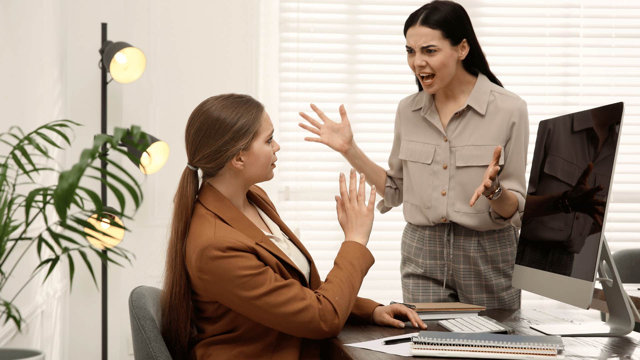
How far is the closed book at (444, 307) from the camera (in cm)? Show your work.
Edge pixels: (410, 308), (483, 306)
Real size ~ 21.0 cm
Size in pixels = sqrt((483 - 410)**2 + (308 - 306)**2) = 73 px
Focal length ~ 530 px
Distance = focal length * real size / size in pixels = 530 * 21.0 / 73 = 152.5 cm
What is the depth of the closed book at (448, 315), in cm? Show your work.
Edge pixels: (419, 316), (478, 314)
Real size ~ 16.8 cm
Size in pixels = sqrt((478 - 419)**2 + (316 - 314)**2) = 59 px
Distance = focal length * real size / size in pixels = 530 * 16.8 / 59 = 150.9 cm
